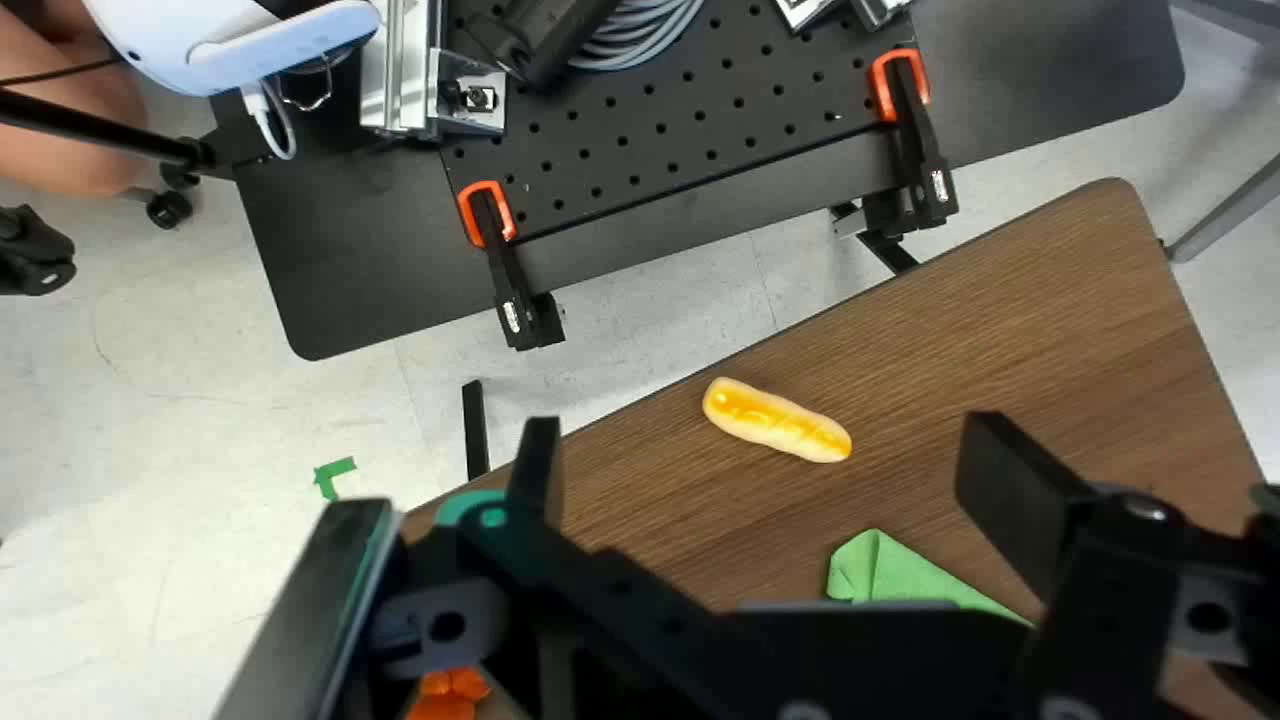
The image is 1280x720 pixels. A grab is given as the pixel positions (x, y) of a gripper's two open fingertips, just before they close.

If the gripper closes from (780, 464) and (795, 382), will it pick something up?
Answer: Yes

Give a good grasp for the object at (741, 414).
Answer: [[758, 458], [789, 381]]

